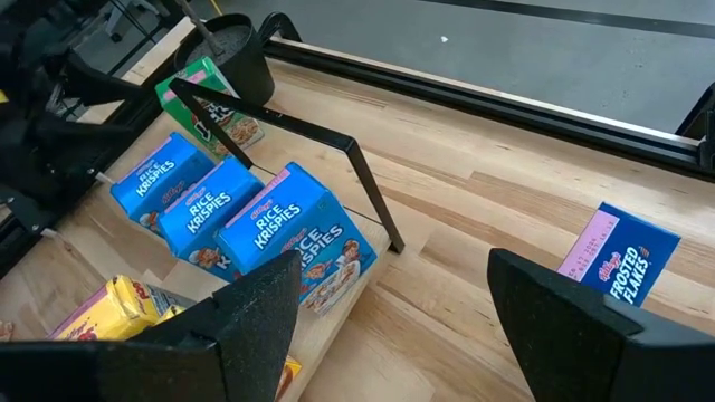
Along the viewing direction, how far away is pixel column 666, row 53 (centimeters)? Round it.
143 centimeters
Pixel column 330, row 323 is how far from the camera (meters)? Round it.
0.31 meters
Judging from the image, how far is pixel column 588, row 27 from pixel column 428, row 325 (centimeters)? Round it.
183 centimeters
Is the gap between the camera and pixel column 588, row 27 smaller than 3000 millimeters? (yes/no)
Yes
